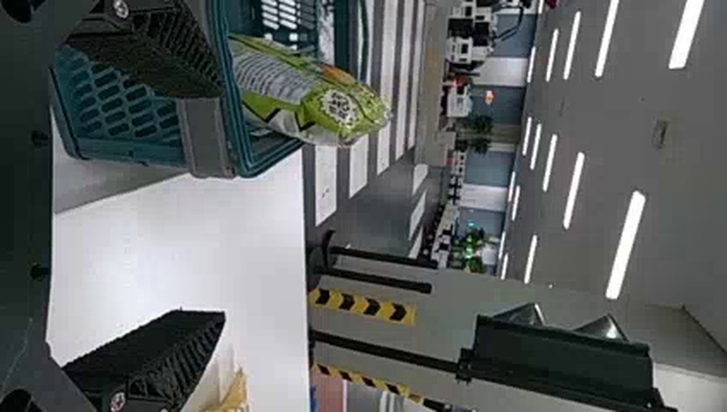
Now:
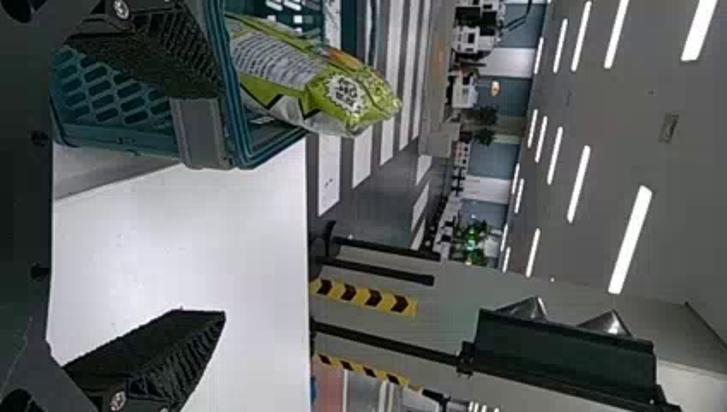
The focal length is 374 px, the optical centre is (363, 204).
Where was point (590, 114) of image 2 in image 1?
[583, 121]
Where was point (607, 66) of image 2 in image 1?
[598, 74]
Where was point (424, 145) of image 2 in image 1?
[420, 154]
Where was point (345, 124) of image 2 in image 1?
[338, 135]
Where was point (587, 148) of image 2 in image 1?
[581, 155]
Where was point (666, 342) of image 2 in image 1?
[663, 345]
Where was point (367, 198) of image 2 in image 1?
[364, 207]
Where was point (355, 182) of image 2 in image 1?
[352, 192]
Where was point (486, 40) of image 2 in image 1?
[479, 50]
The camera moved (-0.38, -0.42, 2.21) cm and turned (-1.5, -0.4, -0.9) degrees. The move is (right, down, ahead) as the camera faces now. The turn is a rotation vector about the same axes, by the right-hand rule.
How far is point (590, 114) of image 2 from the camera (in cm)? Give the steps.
Same point in image 1: (583, 121)
Lens distortion: small
With the camera's turn undone = (583, 121) rotated by (1.5, 0.4, 0.9) degrees = (589, 114)
Shift in x = 589 - 590 = -1 px, too small to triangulate
Depth by eye ~ 590.2 cm
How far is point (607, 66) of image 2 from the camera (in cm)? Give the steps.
Same point in image 1: (598, 74)
Lens distortion: small
With the camera's turn undone = (598, 74) rotated by (1.5, 0.4, 0.9) degrees = (606, 66)
Shift in x = 606 - 607 = -1 px, too small to triangulate
Depth by eye ~ 542.3 cm
